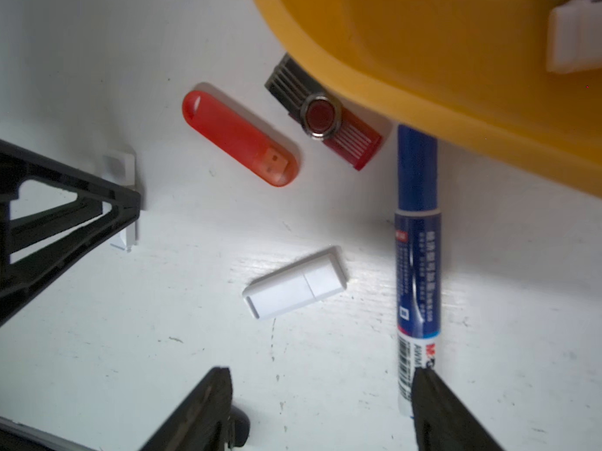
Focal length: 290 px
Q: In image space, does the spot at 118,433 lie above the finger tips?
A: No
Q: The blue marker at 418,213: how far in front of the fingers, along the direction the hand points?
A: 4.6 cm
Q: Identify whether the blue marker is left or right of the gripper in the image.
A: Right
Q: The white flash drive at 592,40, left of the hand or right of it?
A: Right
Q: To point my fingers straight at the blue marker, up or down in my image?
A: Up
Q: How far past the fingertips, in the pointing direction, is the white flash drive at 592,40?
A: 5.2 cm
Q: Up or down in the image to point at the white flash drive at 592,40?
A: Up
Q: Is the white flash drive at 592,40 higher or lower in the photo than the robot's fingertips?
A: Higher
